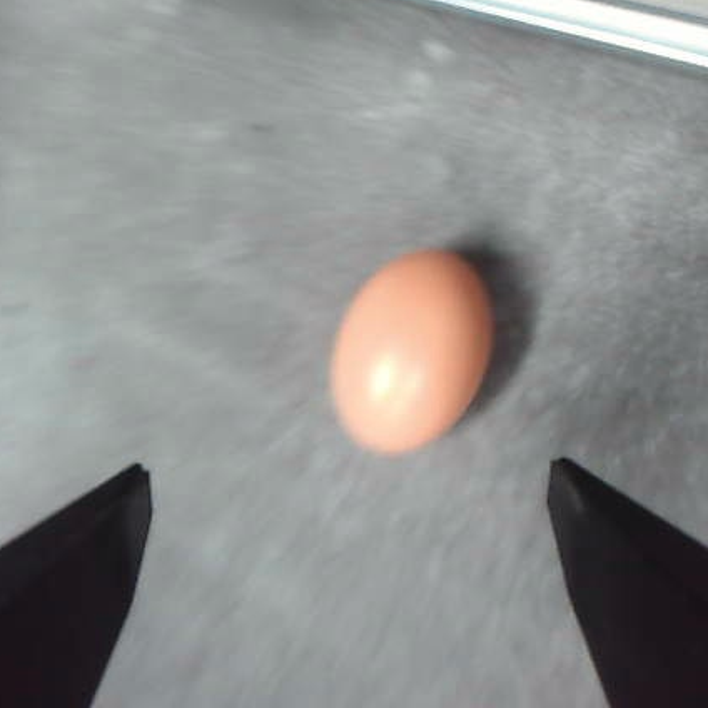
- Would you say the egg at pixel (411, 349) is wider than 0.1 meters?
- No
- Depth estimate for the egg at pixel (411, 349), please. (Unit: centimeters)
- 20.1 centimeters
